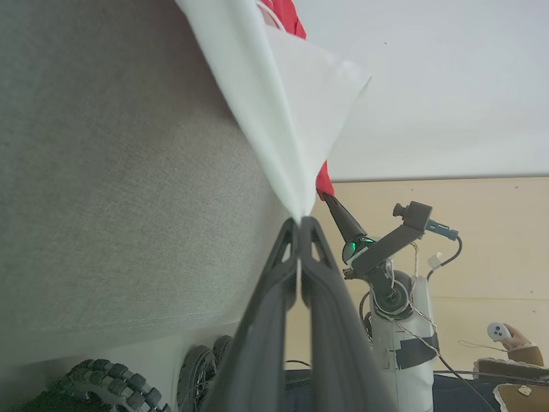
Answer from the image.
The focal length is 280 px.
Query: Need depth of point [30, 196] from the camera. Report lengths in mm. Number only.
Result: 134
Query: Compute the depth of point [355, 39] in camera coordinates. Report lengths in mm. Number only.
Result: 662
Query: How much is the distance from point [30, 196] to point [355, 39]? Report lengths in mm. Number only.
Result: 732
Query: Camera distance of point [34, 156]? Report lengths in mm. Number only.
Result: 135
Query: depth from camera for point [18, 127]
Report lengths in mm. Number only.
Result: 128
